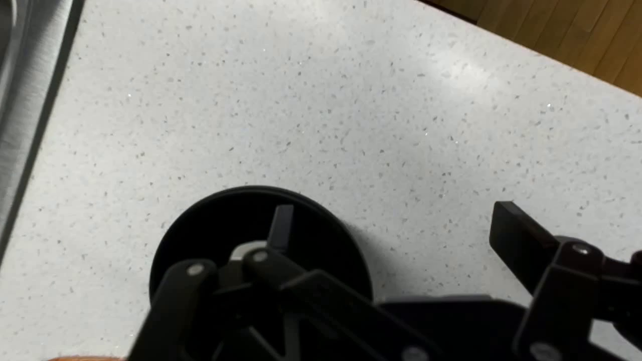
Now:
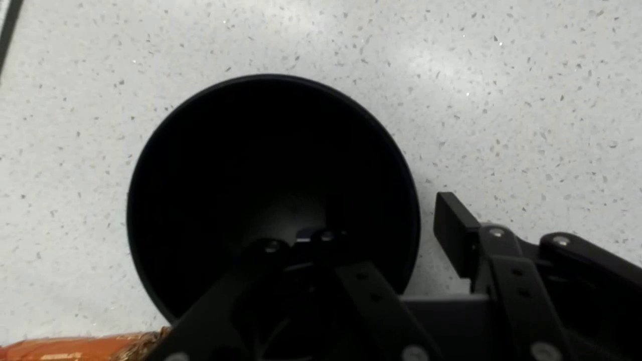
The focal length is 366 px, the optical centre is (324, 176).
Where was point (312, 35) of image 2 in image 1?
[301, 125]
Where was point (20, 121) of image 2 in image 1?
[58, 180]
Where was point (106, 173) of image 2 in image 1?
[128, 227]
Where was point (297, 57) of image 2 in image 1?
[288, 143]
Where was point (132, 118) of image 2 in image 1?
[151, 184]
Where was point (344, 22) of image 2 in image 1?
[328, 117]
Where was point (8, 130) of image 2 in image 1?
[47, 187]
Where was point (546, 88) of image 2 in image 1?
[491, 181]
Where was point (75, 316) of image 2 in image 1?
[101, 340]
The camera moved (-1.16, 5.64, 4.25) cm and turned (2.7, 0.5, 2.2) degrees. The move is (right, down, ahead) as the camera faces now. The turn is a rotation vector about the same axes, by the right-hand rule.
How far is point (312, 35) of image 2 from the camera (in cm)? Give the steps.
In image 1: (301, 125)
Lens distortion: small
Without the rotation = (301, 125) rotated by (-2.7, -0.5, -2.2) degrees = (296, 143)
Parallax in y = 143 − 35 = 108 px
Pixels from centre = 143 − 176 = -33 px
Depth = (focal length × move down − pixels from centre × move ahead) ÷ parallax = (366 × 5.64 − (-33) × 4.25) ÷ 108 = (2064.24 − (-140.25)) ÷ 108 = 2204.49 ÷ 108 = 20.4 cm
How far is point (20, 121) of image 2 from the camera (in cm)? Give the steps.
In image 1: (58, 180)
Lens distortion: small
Without the rotation = (58, 180) rotated by (-2.7, -0.5, -2.2) degrees = (53, 208)
Parallax in y = 208 − 121 = 87 px
Pixels from centre = 208 − 176 = 32 px
Depth = (focal length × move down − pixels from centre × move ahead) ÷ parallax = (366 × 5.64 − 32 × 4.25) ÷ 87 = (2064.24 − 136) ÷ 87 = 1928.24 ÷ 87 = 22.2 cm
